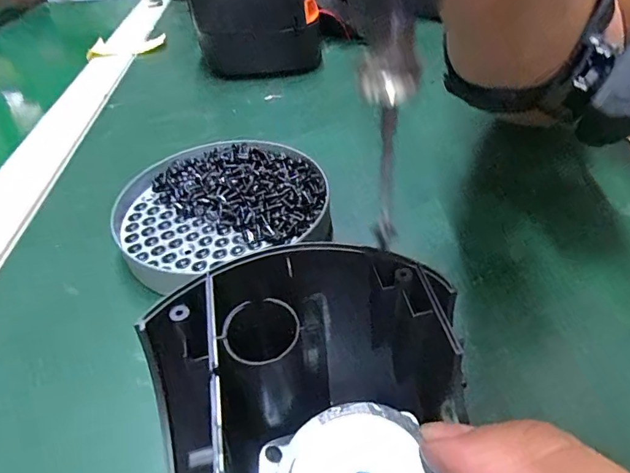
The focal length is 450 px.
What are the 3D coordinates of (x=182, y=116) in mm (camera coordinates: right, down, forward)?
(-104, -96, 367)

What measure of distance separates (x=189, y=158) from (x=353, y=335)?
172mm

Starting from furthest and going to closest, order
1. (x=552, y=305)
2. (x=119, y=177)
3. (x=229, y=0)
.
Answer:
(x=229, y=0), (x=119, y=177), (x=552, y=305)

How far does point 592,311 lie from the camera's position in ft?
0.657

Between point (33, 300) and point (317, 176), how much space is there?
155 mm

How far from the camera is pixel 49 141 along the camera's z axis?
1.178ft

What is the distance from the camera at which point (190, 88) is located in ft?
1.323

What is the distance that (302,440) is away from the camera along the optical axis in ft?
0.398

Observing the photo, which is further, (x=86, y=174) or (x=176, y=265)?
(x=86, y=174)

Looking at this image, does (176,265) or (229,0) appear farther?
(229,0)

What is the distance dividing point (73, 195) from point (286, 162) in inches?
5.38

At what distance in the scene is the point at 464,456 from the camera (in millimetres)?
102

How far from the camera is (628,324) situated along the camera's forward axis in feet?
0.637

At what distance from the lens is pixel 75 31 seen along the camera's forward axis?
0.820 metres

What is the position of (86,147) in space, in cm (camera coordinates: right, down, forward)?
(-15.8, -6.2, 32.9)

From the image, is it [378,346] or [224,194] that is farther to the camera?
[224,194]

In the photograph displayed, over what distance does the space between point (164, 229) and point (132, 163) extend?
0.321 ft

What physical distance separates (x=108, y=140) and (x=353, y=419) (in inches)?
11.68

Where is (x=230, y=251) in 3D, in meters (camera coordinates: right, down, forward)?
(-0.042, 0.007, 0.232)

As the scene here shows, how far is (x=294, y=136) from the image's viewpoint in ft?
1.107

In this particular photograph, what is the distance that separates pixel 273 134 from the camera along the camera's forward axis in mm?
338

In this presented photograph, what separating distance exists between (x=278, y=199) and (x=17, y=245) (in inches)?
5.63

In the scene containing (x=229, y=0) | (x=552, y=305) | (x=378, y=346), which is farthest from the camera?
(x=229, y=0)
